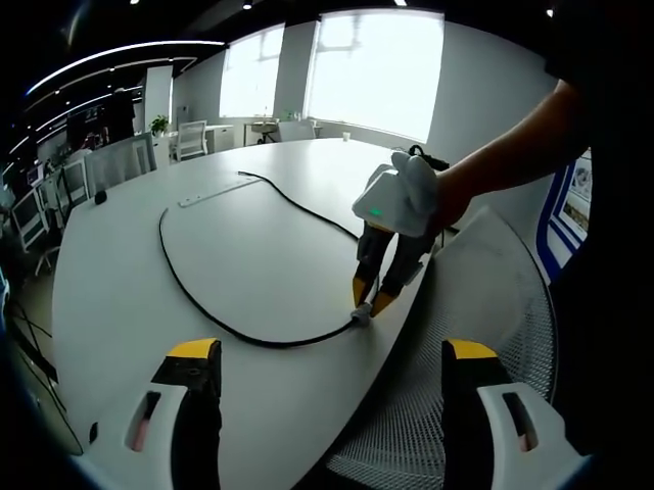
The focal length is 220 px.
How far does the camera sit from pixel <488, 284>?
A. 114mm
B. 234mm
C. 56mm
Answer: B
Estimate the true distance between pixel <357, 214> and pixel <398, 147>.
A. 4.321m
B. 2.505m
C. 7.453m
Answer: B
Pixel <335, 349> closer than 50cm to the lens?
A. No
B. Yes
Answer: B
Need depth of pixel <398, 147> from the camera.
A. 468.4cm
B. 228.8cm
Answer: B
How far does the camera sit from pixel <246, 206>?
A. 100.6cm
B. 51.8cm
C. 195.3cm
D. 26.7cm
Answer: B
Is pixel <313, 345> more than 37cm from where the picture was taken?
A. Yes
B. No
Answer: B
